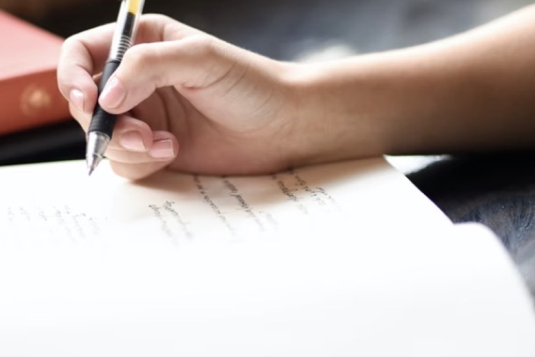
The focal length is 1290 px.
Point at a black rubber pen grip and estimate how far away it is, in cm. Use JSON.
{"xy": [98, 112], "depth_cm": 63.4}
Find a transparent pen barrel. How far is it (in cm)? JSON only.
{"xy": [131, 7], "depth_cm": 67.3}
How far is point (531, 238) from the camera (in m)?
0.609
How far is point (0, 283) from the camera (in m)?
0.543
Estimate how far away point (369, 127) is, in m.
0.684
